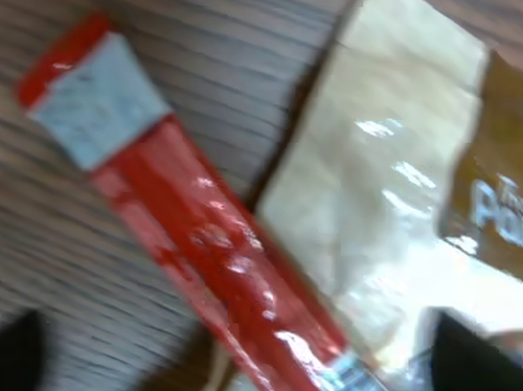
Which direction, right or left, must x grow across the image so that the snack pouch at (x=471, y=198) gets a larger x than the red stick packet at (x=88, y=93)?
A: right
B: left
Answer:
A
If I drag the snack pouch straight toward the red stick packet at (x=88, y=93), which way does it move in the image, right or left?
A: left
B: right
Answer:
A
